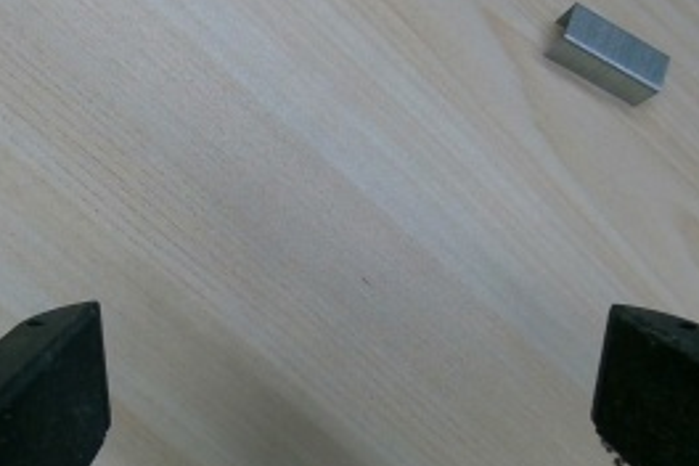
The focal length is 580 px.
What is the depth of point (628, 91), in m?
0.171
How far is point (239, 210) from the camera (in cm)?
14.7
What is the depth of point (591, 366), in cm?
16.4
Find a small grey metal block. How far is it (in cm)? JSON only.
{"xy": [597, 48], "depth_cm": 16.4}
